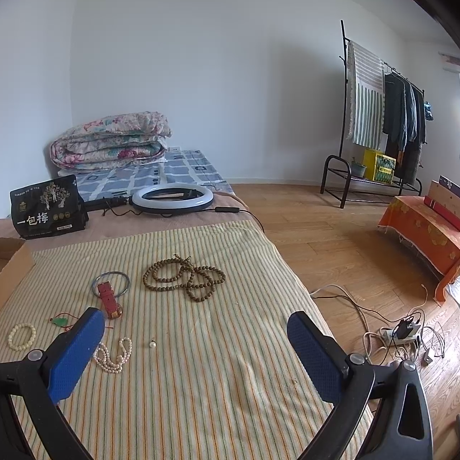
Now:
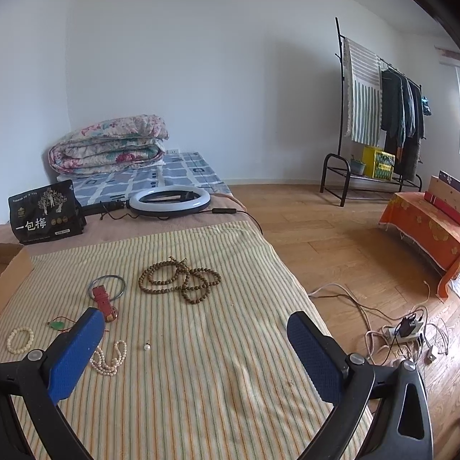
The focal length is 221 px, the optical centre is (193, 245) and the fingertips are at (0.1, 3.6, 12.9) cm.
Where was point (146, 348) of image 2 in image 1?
[152, 345]
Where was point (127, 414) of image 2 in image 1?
[133, 411]
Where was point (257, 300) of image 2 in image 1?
[261, 299]
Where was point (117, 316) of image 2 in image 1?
[122, 313]
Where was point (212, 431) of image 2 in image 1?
[218, 428]
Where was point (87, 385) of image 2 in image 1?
[92, 382]
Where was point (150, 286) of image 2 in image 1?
[155, 283]
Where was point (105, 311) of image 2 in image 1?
[110, 308]
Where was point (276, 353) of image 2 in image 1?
[280, 351]
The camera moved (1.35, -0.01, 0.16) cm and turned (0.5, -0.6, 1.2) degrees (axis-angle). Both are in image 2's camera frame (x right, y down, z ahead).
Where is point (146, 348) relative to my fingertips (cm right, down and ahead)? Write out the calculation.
In image 1: (152, 345)
Lens distortion: too large to triangulate
Depth by eye ≈ 27.1 cm
Right of the camera ≈ -6.3 cm
Down from the camera ≈ 13.9 cm
Offset = (right, down, depth) - fingertips = (-6.3, 13.9, 27.1) - (0.1, 3.6, 12.9) = (-6.4, 10.3, 14.2) cm
If I closed now, would that point be between the fingertips? no
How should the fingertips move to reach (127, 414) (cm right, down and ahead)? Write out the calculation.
In image 1: (133, 411)
Lens distortion: too large to triangulate
Depth by eye ≈ 19.1 cm
Right of the camera ≈ -7.7 cm
Down from the camera ≈ 19.5 cm
Offset = (right, down, depth) - fingertips = (-7.7, 19.5, 19.1) - (0.1, 3.6, 12.9) = (-7.8, 15.9, 6.2) cm
If I closed now, would that point be between the fingertips? no
